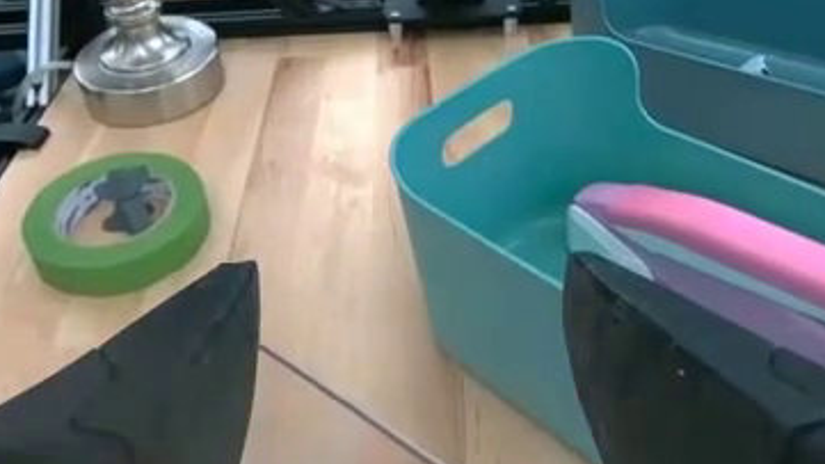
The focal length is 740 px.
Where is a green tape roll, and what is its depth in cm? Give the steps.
Position in the image: (92, 268)
Edge pixels: (34, 265), (200, 182)
Size in pixels = √((200 − 34)² + (265 − 182)²) = 186 px
Physical size ≈ 11.6 cm
Distance from the camera = focal length × physical size ÷ size in pixels = 740 × 11.6 ÷ 186 = 46.2 cm
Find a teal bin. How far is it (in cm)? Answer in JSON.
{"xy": [823, 30], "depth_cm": 57.8}
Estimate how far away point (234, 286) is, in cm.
8.9
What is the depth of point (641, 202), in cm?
40.2
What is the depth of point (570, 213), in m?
0.438
